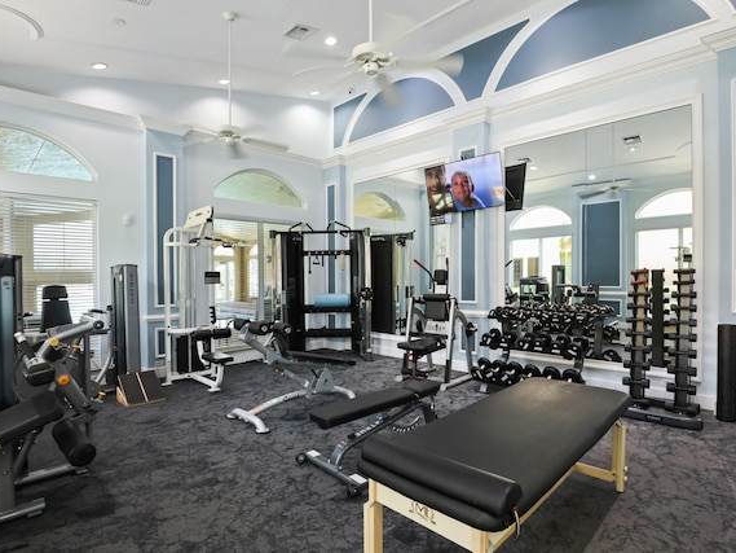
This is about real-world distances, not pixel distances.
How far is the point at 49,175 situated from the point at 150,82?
171cm

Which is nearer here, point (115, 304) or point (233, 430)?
point (233, 430)

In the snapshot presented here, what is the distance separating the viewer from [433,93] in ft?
18.8

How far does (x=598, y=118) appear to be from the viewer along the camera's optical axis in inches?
167

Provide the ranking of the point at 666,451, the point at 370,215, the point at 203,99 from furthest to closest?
the point at 370,215 → the point at 203,99 → the point at 666,451

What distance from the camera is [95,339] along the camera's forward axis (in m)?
5.25

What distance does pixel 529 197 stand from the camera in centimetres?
541

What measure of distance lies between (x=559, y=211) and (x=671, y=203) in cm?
136

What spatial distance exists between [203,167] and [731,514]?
20.6ft

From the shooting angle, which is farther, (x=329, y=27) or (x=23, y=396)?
(x=329, y=27)

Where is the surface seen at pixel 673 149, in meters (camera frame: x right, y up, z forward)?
(3.05, 1.27, 4.04)

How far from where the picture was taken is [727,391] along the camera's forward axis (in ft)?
10.9

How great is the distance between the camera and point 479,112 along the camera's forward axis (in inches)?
196

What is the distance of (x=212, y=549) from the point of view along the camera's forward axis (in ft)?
6.41

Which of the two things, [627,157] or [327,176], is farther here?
[327,176]

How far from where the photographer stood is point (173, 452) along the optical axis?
3.05 metres

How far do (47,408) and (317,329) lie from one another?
4260 mm

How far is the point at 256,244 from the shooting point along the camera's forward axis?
6.54 metres

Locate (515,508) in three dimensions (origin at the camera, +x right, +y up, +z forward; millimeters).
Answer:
(454, -711, 1263)

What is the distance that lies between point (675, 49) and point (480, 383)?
12.4ft

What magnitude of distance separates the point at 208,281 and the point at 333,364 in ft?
7.66

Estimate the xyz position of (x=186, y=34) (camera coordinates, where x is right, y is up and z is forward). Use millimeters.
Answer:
(-1906, 2558, 4497)

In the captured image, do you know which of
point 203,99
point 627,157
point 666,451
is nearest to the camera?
point 666,451
